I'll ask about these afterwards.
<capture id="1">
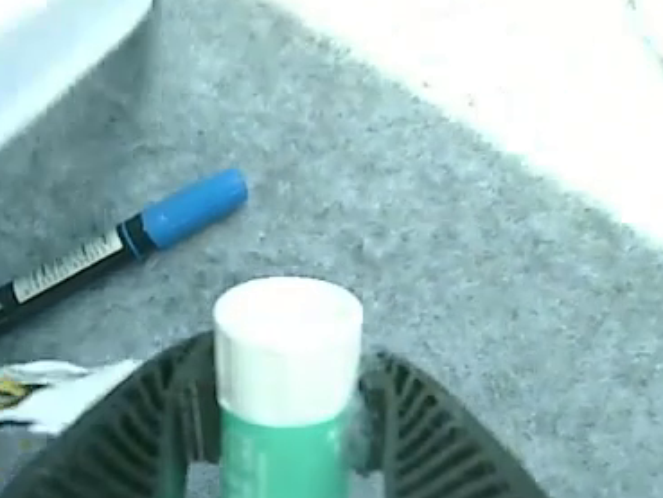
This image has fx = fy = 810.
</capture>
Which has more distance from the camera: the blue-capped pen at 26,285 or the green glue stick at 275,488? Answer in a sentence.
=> The more distant is the blue-capped pen.
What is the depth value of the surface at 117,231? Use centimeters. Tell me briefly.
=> 19.9 centimeters, roughly.
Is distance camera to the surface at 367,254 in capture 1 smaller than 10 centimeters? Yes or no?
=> no
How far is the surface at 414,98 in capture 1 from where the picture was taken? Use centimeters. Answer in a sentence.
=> The camera is 20.8 centimeters from the surface at 414,98 in capture 1.
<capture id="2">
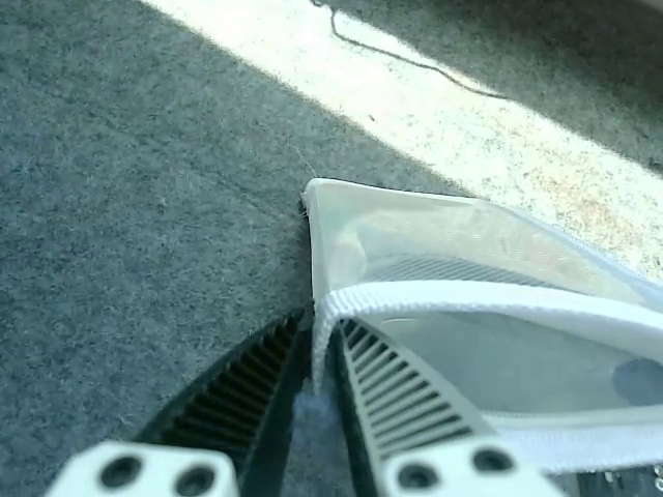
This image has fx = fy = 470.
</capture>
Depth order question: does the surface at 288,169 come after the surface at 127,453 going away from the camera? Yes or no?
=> yes
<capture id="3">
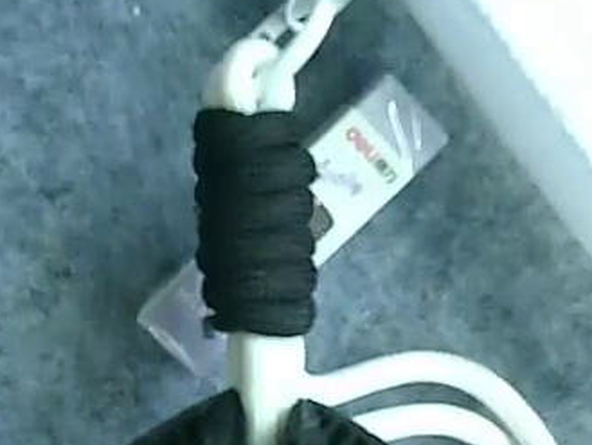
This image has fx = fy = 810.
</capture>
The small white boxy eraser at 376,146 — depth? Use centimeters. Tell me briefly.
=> Close to 13.8 centimeters.
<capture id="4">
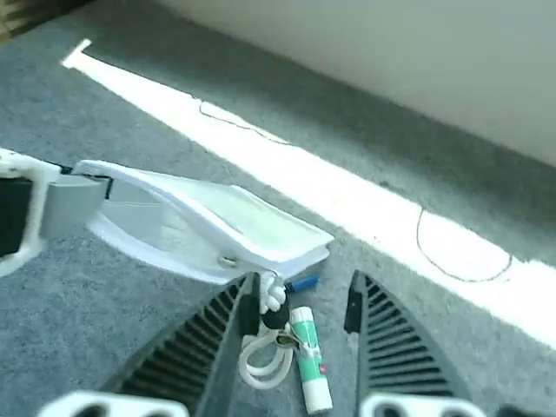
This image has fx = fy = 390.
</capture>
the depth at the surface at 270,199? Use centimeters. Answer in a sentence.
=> The surface at 270,199 sits about 42.4 centimeters away.
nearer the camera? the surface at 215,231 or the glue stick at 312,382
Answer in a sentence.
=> The surface at 215,231 is closer to the camera.
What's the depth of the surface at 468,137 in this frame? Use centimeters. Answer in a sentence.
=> The depth is 48.7 centimeters.
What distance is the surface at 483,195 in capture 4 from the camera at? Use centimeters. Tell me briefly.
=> Somewhere near 43.3 centimeters.
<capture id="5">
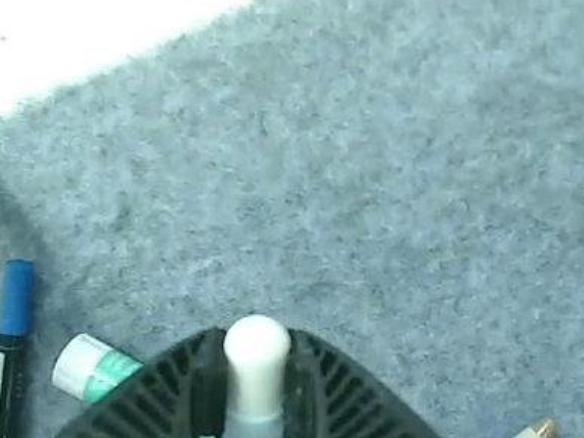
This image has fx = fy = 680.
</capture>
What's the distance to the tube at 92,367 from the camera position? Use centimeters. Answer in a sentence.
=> The tube at 92,367 sits about 22.5 centimeters away.
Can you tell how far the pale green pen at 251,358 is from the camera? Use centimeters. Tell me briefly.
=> Depth: 12.0 centimeters.
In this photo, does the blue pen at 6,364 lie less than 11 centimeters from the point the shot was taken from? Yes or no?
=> no
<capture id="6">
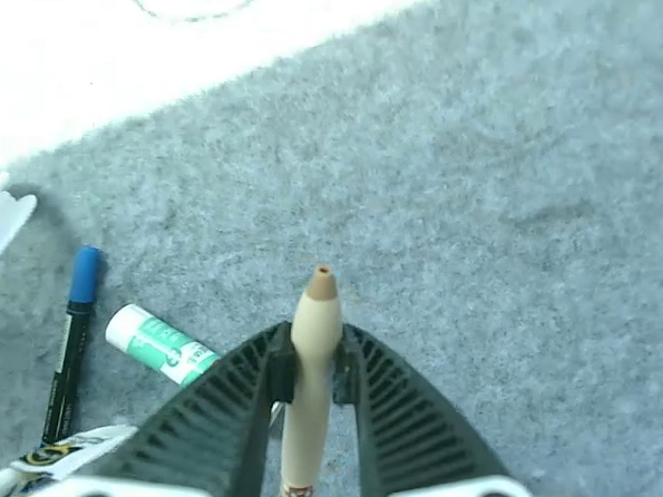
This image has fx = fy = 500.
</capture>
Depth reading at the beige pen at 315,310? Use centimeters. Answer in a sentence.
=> It's about 11.5 centimeters away.
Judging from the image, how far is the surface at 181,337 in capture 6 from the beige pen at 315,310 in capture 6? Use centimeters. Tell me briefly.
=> Around 12.7 centimeters.
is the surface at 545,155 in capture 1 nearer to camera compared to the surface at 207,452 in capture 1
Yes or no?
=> no
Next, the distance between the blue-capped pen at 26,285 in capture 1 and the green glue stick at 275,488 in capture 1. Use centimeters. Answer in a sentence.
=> I get 10.8 centimeters.
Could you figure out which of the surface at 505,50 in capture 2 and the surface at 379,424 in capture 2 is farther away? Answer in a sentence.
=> The surface at 505,50 in capture 2 is further.
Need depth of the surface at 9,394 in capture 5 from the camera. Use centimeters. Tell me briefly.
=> 24.1 centimeters.
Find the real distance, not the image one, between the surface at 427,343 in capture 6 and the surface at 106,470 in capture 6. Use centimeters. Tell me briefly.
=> ~14.8 centimeters
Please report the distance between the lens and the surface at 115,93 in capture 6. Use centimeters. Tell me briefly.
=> About 23.6 centimeters from the camera.
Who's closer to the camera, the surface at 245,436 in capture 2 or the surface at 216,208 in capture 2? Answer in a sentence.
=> I'd say the surface at 245,436 in capture 2.
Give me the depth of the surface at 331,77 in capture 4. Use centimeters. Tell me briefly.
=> About 55.3 centimeters.
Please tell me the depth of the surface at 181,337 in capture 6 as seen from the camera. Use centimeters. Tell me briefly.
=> Maybe 22.3 centimeters.
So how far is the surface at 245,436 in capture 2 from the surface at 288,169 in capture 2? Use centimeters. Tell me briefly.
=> Around 24.6 centimeters, point to point.
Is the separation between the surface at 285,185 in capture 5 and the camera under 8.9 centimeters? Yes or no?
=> no
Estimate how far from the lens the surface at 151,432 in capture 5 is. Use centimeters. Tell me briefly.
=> Around 9.9 centimeters.
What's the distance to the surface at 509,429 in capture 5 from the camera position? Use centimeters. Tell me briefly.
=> 21.2 centimeters from the camera.
